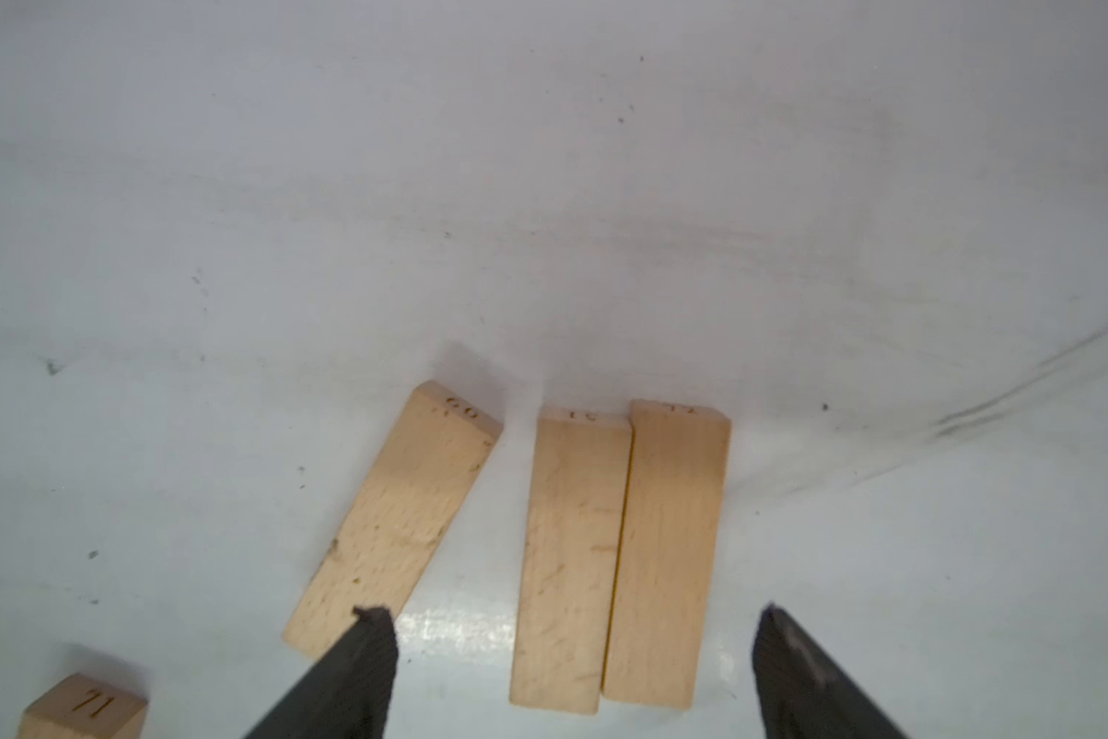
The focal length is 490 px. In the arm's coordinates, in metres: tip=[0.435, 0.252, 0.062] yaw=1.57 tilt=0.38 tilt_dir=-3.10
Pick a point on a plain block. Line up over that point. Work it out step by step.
Plain block: at (581, 440)
Where the gripper would land: (570, 552)
Gap right in the image ≈ 0.003 m
Gap up in the image ≈ 0.028 m
Image right, in the arm's axes = (cos(yaw), sin(yaw)) = (cos(1.57), sin(1.57)) = (0.001, 1.000)
Image up, in the arm's axes = (-sin(yaw), cos(yaw)) = (-1.000, 0.001)
Move = gap right · image right + gap up · image up = 0.003 · (0.001, 1.000) + 0.028 · (-1.000, 0.001) = (-0.028, 0.003) m
New position = tip + move = (0.435, 0.252) + (-0.028, 0.003) = (0.407, 0.255) m
Length of the move = √((-0.028)² + 0.003²) = 0.028 m
Lined up before moving (within 0.02 m)? 0.028 ≥ 0.02, so no
